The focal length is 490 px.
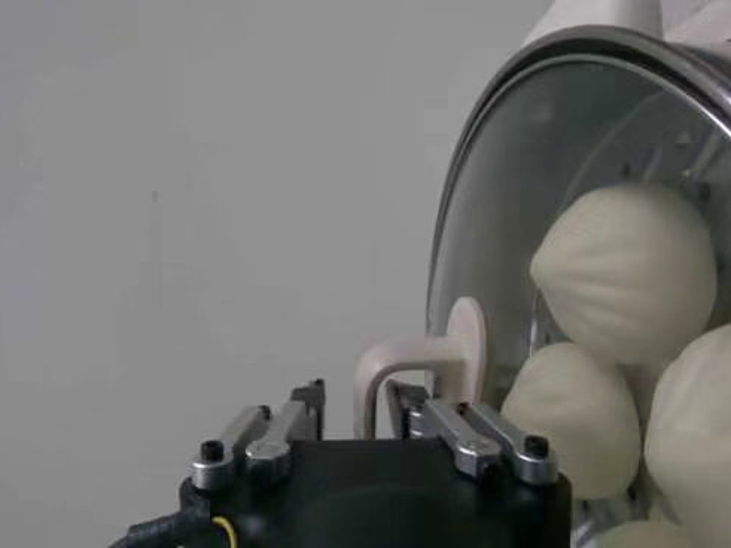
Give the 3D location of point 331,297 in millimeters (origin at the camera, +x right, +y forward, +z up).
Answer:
(-35, 492, -23)

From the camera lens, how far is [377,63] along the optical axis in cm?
49.5

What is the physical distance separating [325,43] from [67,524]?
548mm

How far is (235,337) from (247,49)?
286mm

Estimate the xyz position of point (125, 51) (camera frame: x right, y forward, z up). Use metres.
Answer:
(-0.235, 0.464, 0.218)

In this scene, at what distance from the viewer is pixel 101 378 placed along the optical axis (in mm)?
467

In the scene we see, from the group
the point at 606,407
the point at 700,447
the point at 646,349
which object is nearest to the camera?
the point at 700,447

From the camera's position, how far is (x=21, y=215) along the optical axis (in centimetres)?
45.5

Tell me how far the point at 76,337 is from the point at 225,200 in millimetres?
200

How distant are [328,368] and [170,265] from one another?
0.616ft

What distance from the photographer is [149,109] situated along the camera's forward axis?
467 millimetres

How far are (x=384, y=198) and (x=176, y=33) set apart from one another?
26.2 cm

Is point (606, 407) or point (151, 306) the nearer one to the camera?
point (606, 407)

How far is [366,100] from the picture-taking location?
0.494 metres

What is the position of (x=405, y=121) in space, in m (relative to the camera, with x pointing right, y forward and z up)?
(0.040, 0.498, 0.154)

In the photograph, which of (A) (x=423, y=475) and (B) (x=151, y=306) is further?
(B) (x=151, y=306)

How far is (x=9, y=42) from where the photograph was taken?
1.474 feet

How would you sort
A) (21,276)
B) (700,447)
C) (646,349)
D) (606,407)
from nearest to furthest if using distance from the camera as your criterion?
(700,447) → (646,349) → (606,407) → (21,276)

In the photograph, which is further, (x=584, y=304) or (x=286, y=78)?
(x=286, y=78)

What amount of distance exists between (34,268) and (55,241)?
0.110 ft

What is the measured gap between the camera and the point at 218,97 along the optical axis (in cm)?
47.6

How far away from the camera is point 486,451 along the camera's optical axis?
0.503 feet

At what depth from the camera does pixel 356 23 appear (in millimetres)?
492
